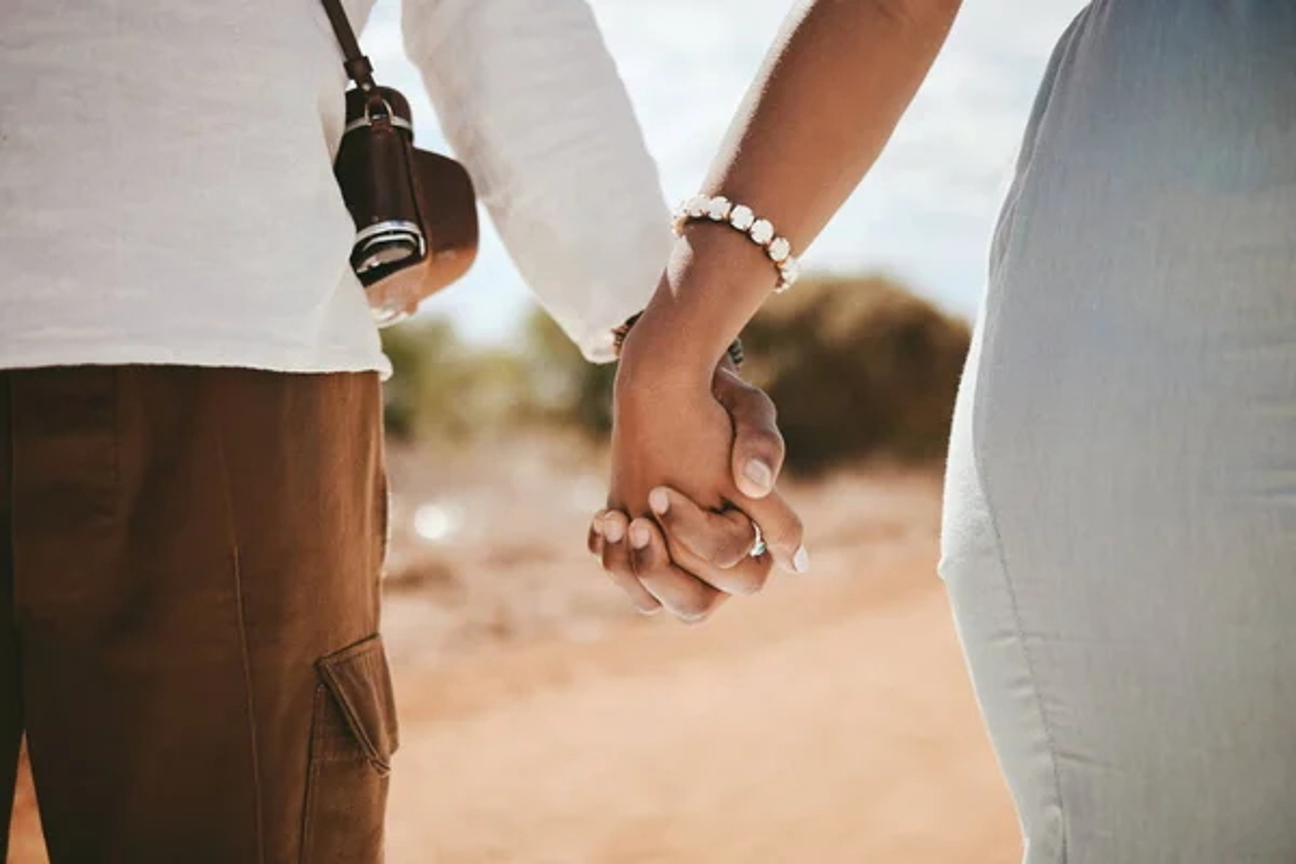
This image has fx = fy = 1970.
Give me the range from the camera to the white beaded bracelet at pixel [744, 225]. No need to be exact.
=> 101 centimeters.
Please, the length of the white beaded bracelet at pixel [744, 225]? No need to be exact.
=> 7 centimeters.
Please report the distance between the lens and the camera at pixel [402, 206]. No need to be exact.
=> 112 centimeters.
